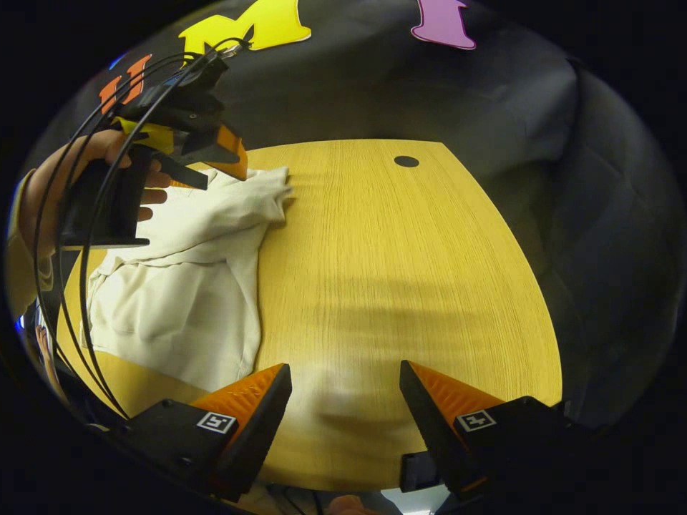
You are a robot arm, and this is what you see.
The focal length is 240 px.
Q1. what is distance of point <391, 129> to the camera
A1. Roughly 51.7 centimetres from the viewpoint.

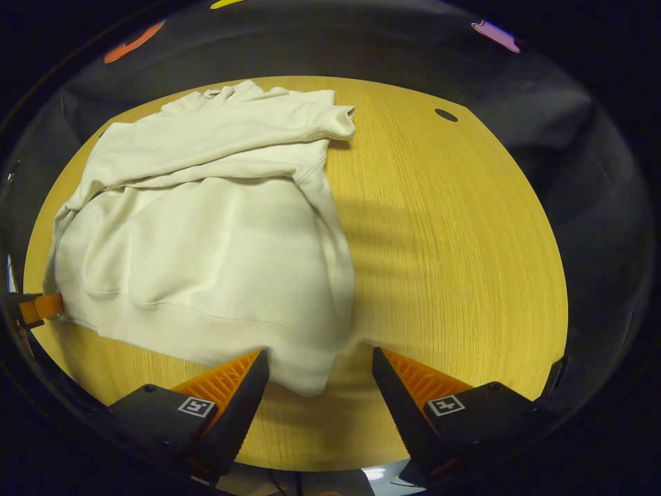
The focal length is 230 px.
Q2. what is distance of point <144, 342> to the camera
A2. Roughly 12.2 centimetres from the viewpoint.

